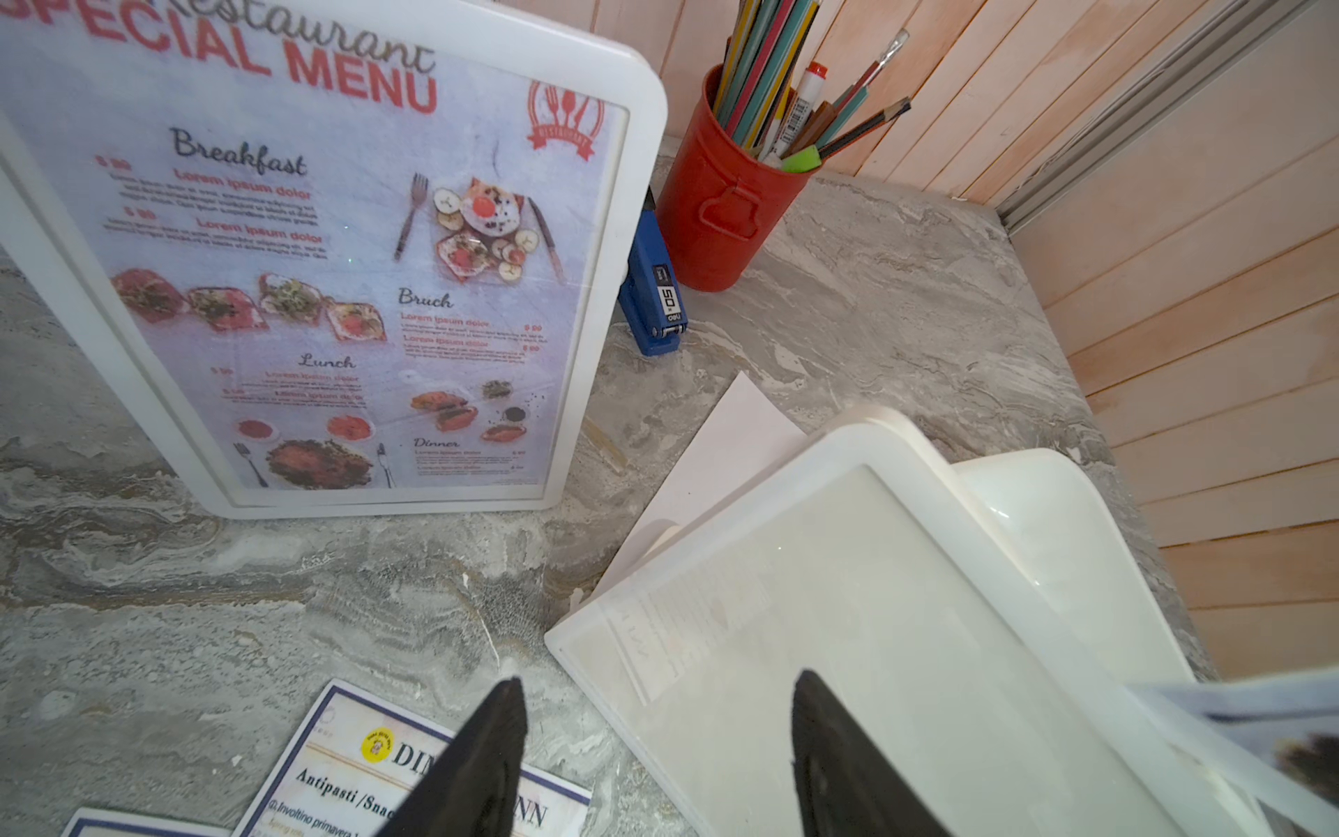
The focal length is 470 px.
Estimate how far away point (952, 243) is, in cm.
55.1
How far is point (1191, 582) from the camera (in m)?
0.512
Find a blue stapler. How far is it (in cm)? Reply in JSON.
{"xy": [648, 294], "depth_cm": 32.3}
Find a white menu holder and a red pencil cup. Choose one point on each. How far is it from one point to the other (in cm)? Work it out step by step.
White menu holder: pixel (848, 570), depth ~ 11.2 cm
Red pencil cup: pixel (722, 204), depth ~ 31.4 cm
Offset in the image plane ~ 17.2 cm
Depth offset = 31.4 - 11.2 = 20.2 cm
Straight-line distance = sqrt(offset in the image plane**2 + depth offset**2) = sqrt(17.2**2 + 20.2**2) = 26.5 cm
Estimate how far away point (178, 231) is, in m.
0.128
